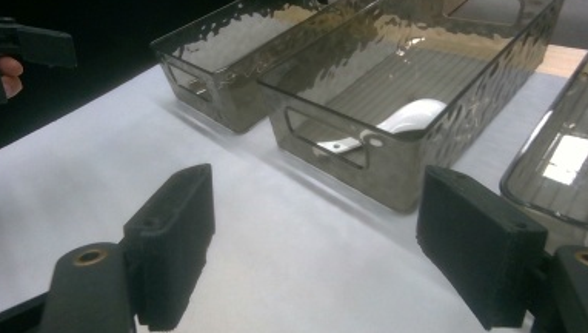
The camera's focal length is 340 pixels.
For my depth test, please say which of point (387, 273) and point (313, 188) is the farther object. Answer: Point (313, 188)
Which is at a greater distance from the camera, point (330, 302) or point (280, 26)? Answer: Point (280, 26)
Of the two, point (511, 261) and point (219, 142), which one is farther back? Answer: Point (219, 142)
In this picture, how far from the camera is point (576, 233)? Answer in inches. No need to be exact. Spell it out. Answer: Six inches
